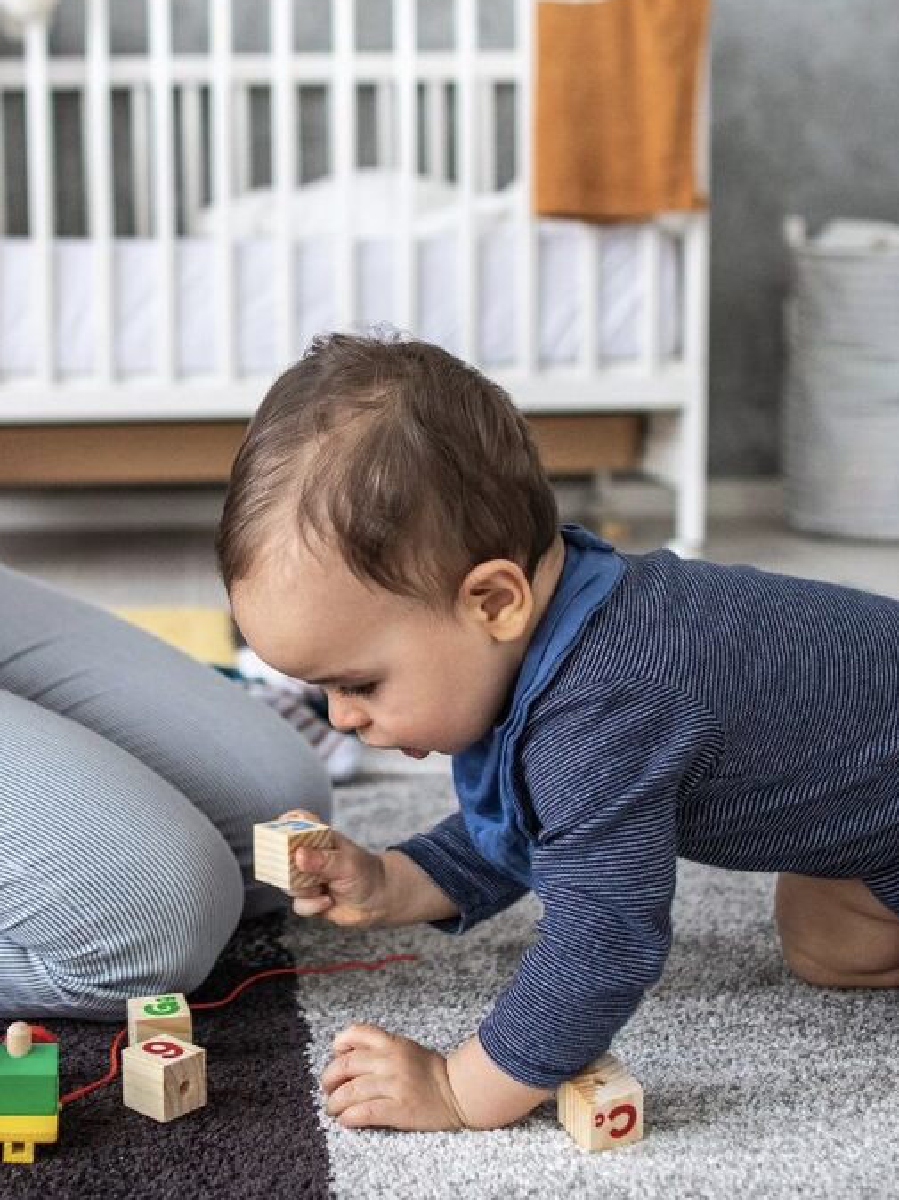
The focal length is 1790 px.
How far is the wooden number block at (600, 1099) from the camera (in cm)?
82.6
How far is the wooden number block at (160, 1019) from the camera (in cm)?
91.0
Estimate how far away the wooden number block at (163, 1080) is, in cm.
86.9
